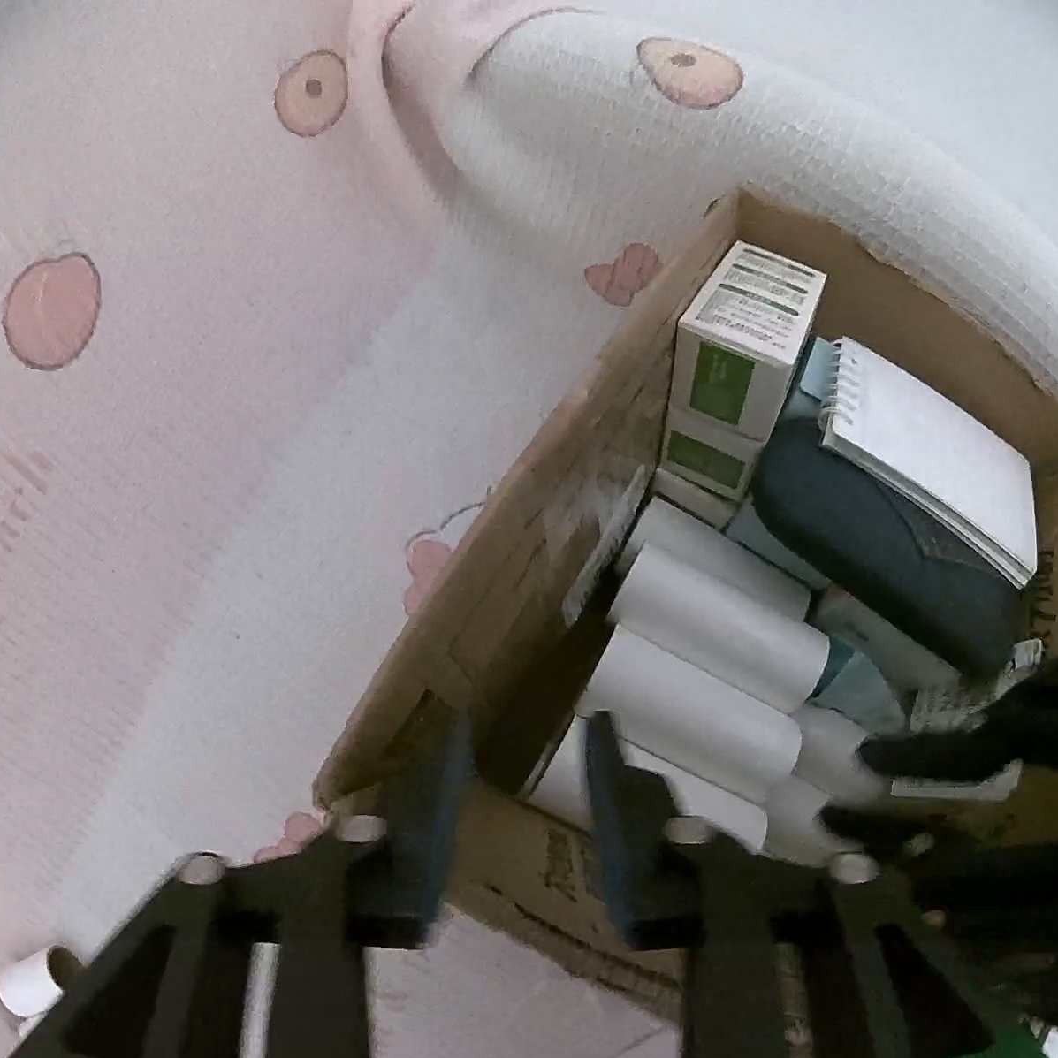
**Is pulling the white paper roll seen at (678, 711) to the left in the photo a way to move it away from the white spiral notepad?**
yes

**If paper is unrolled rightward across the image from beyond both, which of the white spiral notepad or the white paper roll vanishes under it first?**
the white paper roll

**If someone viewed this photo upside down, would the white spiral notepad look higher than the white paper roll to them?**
no

